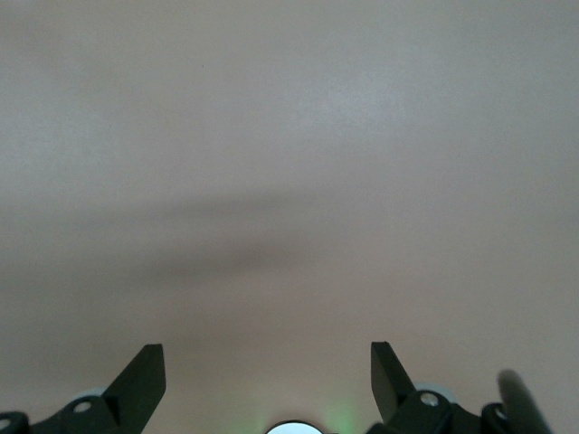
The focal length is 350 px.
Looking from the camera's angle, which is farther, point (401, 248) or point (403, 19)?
point (401, 248)

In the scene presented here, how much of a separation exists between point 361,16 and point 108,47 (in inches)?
16.32

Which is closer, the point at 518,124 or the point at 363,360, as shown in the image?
the point at 518,124

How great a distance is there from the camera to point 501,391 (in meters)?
0.668

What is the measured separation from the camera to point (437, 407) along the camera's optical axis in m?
0.100

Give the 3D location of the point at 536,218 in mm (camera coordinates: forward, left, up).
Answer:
(613, -432, 0)

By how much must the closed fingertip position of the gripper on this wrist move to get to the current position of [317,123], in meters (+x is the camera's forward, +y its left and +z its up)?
(0.424, -0.053, 0.219)

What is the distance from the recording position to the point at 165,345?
26.78 inches

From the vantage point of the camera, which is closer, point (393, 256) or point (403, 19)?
point (403, 19)

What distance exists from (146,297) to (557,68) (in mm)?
814

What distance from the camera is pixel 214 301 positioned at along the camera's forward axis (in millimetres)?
660

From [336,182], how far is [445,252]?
0.776 feet

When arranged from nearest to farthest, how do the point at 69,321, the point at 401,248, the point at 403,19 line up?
the point at 403,19 < the point at 401,248 < the point at 69,321

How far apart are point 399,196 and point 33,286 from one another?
702mm

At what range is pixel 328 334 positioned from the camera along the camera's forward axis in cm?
67.0

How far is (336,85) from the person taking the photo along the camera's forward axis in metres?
0.574

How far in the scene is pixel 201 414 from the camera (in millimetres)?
713

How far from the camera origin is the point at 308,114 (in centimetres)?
58.4

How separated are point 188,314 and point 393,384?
609 mm

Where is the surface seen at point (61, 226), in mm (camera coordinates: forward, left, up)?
(634, 420, -15)

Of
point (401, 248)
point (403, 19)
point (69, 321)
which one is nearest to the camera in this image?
point (403, 19)

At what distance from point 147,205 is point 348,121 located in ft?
1.249

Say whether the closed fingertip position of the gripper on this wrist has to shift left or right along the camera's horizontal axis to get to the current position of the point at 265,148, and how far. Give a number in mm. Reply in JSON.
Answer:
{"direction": "left", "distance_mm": 34}

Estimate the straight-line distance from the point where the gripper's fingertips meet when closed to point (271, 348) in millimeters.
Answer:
550

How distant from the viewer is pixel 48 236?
638 mm

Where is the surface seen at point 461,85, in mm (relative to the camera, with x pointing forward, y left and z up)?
(570, -279, 218)

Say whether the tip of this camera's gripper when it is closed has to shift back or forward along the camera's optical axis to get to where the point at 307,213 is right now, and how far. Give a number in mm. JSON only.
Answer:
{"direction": "forward", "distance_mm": 457}
